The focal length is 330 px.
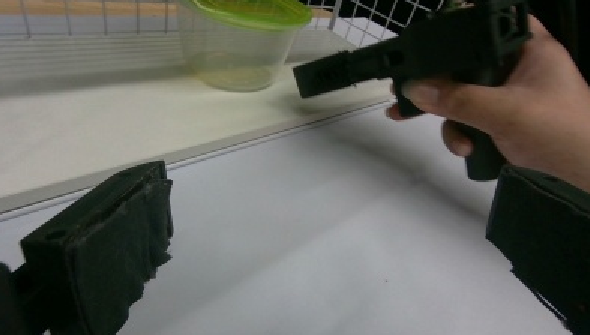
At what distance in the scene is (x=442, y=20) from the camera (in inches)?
6.48

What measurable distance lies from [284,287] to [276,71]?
0.563 ft

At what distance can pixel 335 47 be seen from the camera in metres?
0.39

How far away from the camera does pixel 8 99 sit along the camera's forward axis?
18.1cm

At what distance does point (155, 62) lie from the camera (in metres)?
0.26

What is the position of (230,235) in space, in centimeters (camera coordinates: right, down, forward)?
(-3.4, 3.6, 17.4)

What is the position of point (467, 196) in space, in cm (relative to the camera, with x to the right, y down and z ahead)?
(13.9, 2.3, 26.1)

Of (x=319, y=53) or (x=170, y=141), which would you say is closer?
(x=170, y=141)

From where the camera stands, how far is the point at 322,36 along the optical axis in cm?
41.0

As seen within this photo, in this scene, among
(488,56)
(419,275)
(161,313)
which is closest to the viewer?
(161,313)

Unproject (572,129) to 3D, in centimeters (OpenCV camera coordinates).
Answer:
(13.9, -1.9, 16.0)

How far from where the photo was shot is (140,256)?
7.5 centimetres

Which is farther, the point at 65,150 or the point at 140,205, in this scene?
the point at 65,150

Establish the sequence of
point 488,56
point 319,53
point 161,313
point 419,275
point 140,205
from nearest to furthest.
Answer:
point 140,205 → point 161,313 → point 488,56 → point 419,275 → point 319,53

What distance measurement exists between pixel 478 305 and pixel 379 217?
0.07 metres

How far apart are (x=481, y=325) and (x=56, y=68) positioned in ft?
0.99

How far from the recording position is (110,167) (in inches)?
6.58

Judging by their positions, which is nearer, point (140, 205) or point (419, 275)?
point (140, 205)

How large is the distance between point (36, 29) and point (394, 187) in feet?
0.97

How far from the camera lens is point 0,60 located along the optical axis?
20.4 cm

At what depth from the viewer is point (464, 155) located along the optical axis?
0.21 meters

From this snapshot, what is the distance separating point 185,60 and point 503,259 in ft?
0.90

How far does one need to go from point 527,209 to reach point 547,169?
12.4 centimetres
